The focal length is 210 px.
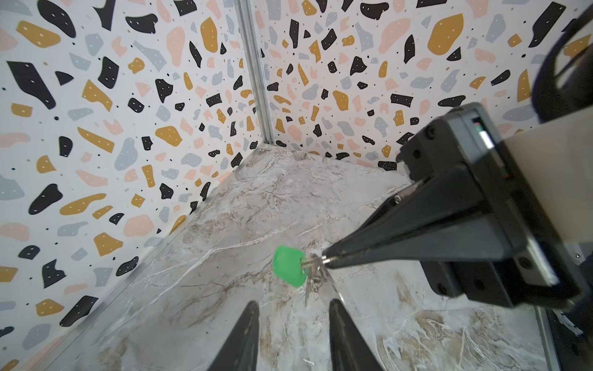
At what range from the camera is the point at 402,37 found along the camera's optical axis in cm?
46.4

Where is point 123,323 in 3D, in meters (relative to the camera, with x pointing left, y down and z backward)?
(0.320, 0.226, -0.392)

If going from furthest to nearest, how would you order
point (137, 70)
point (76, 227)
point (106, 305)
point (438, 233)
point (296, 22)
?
point (296, 22) > point (106, 305) > point (137, 70) > point (76, 227) > point (438, 233)

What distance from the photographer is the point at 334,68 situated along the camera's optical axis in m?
0.567

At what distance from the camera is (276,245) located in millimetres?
475

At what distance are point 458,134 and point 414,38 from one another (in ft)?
1.619

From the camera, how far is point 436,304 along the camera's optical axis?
0.365m

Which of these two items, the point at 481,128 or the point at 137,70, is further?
the point at 137,70

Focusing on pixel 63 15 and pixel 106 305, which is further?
pixel 106 305

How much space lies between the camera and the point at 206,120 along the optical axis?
567 mm

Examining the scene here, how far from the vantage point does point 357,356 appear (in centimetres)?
6.3

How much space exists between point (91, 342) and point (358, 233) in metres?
0.533

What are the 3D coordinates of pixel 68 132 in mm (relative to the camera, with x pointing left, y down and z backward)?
(369, -99, -342)

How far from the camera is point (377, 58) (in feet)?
1.667

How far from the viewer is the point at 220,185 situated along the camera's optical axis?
0.663 metres

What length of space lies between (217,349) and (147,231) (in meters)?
0.314

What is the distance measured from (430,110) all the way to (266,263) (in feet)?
1.753

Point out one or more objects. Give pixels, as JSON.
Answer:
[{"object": "green key", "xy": [289, 269]}]
